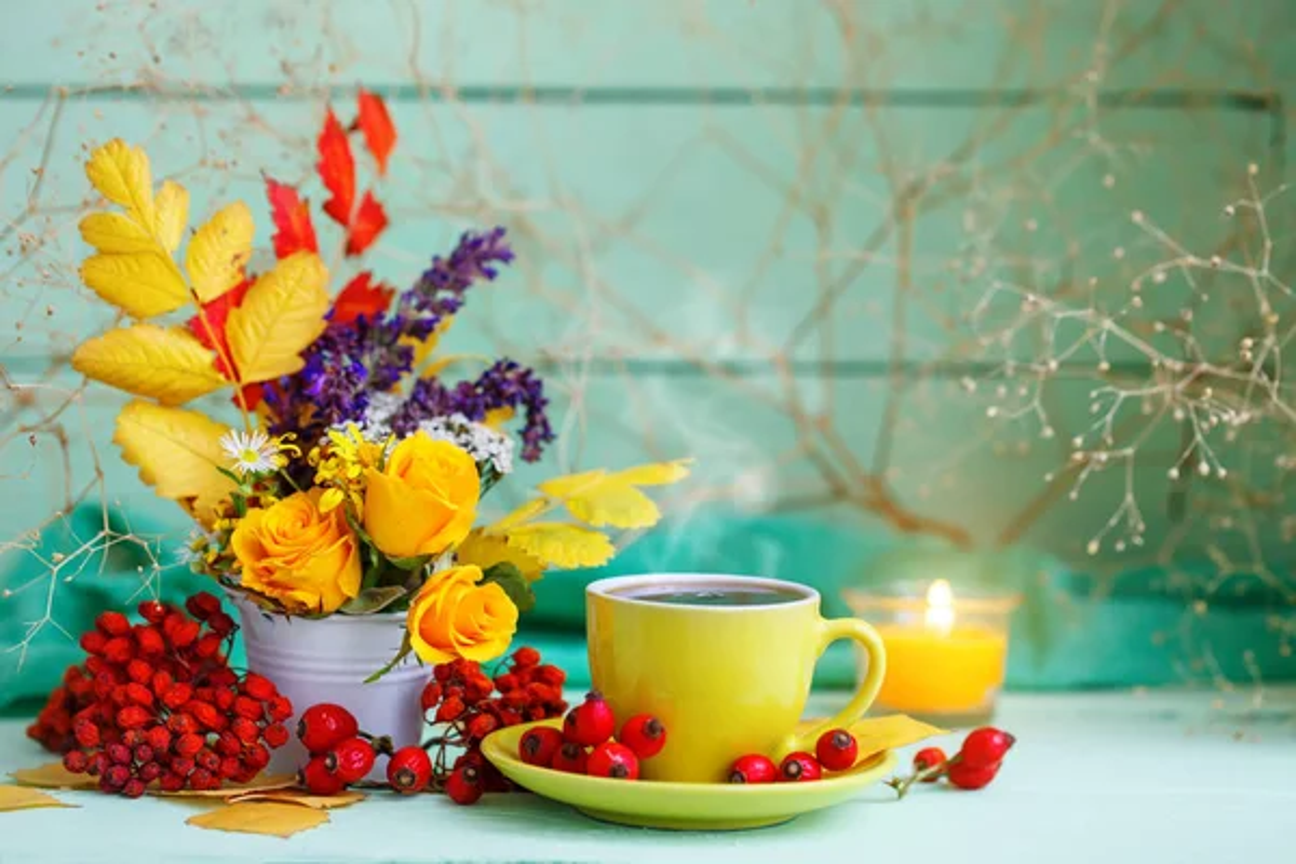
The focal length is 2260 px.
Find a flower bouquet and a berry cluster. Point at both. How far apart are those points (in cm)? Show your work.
Flower bouquet: at (333, 428), depth: about 83.6 cm
Berry cluster: at (163, 705), depth: about 81.6 cm
Gap in the image plane: about 11.6 cm
Depth gap = 83.6 - 81.6 = 2.0 cm
Total distance = sqrt(gap in the image plane^2 + depth gap^2) = sqrt(11.6^2 + 2.0^2) = 11.8 cm
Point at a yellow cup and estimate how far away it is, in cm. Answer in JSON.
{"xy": [718, 668], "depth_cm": 78.8}
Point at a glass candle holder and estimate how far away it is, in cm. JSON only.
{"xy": [938, 649], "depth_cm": 96.3}
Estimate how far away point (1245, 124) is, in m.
1.079
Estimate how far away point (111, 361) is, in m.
0.849
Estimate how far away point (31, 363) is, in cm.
102.5
